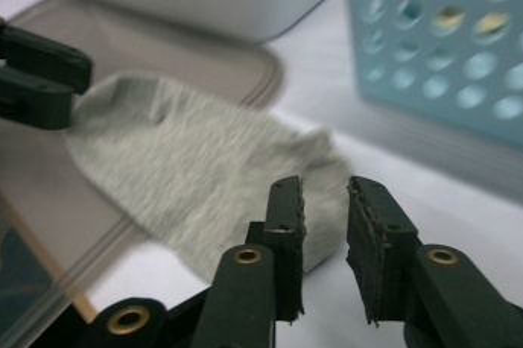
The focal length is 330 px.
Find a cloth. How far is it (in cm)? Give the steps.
Location: (186, 155)
Opposite edges: (181, 257), (232, 104)
Span in the image = sqrt((232 - 181)**2 + (257 - 104)**2) = 161 px
Real span ~ 7.9 cm
Depth = focal length * real span / span in the image = 330 * 7.9 / 161 = 16.2 cm
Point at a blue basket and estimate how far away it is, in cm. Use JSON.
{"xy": [500, 66], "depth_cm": 11.8}
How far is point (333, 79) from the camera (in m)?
0.19
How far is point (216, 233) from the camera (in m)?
0.12
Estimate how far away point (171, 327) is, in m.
0.06
